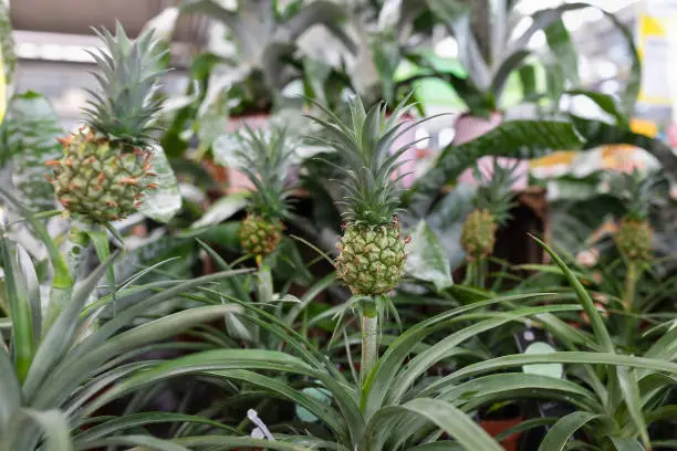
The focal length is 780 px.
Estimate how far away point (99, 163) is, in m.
0.673
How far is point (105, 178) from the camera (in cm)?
67.5
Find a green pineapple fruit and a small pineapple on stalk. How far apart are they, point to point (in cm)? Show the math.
Green pineapple fruit: at (368, 197), depth ≈ 73.4 cm
Small pineapple on stalk: at (113, 134), depth ≈ 68.9 cm
Offset across the image ≈ 23.5 cm
Depth offset = 73.4 − 68.9 = 4.5 cm
Total distance = √(offset across the image² + depth offset²) = √(23.5² + 4.5²) = 23.9 cm
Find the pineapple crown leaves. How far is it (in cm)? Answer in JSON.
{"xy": [367, 158], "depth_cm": 72.8}
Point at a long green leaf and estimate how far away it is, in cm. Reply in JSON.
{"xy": [206, 365], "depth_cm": 63.7}
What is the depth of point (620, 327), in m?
1.052
